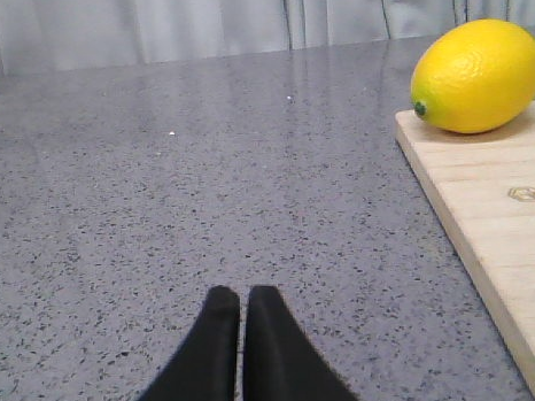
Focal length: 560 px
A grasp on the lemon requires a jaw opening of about 8 cm.
